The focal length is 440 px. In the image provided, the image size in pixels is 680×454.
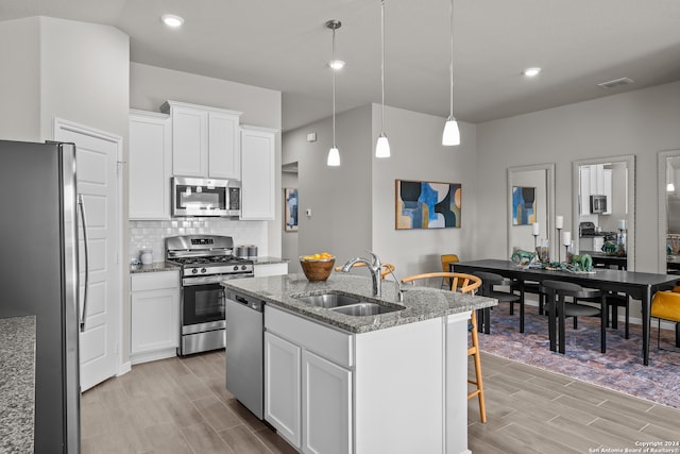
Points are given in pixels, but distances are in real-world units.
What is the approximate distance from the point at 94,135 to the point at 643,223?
593 cm

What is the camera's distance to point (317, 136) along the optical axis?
697 cm

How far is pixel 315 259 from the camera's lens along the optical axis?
2.98m

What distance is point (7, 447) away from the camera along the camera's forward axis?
33.6 inches

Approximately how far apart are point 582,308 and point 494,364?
43.5 inches

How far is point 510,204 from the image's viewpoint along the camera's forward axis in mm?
6777

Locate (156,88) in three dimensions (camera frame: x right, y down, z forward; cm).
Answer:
(-186, -140, 447)

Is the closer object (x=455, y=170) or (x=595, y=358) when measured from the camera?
(x=595, y=358)

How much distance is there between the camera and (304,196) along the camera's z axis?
7.21 metres

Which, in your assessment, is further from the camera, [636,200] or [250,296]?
[636,200]

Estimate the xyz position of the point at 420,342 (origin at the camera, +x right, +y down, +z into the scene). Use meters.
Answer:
(0.39, 0.57, 2.15)

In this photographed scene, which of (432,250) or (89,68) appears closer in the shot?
(89,68)

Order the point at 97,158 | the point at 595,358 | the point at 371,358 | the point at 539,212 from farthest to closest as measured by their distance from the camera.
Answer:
the point at 539,212
the point at 595,358
the point at 97,158
the point at 371,358

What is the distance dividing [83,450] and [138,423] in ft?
1.20

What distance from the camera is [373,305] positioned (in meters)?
2.43

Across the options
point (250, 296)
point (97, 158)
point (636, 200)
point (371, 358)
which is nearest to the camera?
point (371, 358)

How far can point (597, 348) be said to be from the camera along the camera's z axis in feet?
14.3

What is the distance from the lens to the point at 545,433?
2.69m

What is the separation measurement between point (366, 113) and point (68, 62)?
363cm

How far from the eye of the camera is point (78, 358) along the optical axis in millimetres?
2076

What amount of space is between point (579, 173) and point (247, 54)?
457cm

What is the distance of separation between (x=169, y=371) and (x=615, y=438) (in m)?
3.32

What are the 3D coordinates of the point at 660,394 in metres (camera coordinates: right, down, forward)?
(2.36, 1.24, 3.24)
